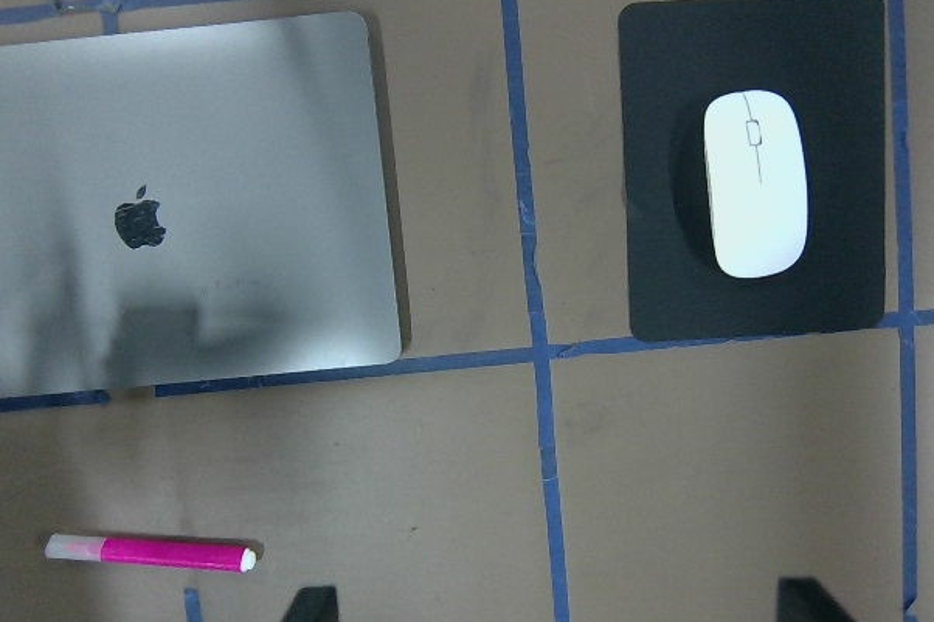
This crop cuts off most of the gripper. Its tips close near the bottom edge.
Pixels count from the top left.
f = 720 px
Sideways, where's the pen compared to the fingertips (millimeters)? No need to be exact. Roughly 238mm left for the pen.
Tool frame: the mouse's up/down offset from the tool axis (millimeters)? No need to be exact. The mouse is 119mm up.
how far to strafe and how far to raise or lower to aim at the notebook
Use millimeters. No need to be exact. It needs 197mm left and 111mm up.
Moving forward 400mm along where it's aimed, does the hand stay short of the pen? No
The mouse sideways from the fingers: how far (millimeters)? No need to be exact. It's 138mm right.
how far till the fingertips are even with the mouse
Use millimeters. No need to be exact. 282mm in the pointing direction.
